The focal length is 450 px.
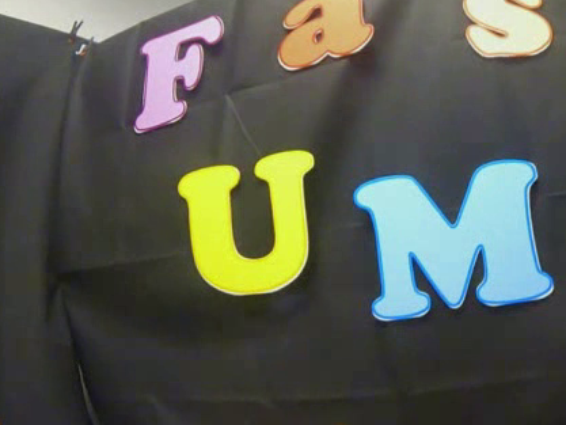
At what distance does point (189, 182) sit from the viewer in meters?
1.027

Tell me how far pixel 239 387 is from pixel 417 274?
509 millimetres

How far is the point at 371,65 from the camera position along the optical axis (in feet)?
2.895

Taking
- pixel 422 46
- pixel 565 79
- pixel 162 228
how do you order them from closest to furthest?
pixel 565 79, pixel 422 46, pixel 162 228

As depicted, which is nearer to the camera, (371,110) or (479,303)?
(479,303)

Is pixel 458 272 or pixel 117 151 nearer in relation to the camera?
pixel 458 272

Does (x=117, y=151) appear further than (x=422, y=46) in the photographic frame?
Yes

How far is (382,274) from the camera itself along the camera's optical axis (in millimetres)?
803

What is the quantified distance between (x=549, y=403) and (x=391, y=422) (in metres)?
0.318

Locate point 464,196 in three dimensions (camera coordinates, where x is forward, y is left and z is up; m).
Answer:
(0.748, -0.331, 0.037)

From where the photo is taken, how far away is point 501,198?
71.1 cm

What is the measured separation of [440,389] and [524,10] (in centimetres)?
91.5

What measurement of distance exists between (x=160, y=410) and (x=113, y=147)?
2.476ft

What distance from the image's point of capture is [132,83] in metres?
1.135

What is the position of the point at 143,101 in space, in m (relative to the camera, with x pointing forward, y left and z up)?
(1.111, 0.405, 0.331)

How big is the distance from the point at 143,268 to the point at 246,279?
0.964 ft

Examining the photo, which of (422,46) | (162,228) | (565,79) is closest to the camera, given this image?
(565,79)

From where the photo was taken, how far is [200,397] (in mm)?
968

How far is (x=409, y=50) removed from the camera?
0.846m

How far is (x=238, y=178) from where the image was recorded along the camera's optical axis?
995mm

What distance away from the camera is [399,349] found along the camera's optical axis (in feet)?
2.525

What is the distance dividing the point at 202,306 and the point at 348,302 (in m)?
0.356

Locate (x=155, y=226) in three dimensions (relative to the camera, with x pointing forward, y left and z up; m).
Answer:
(1.045, 0.321, -0.030)
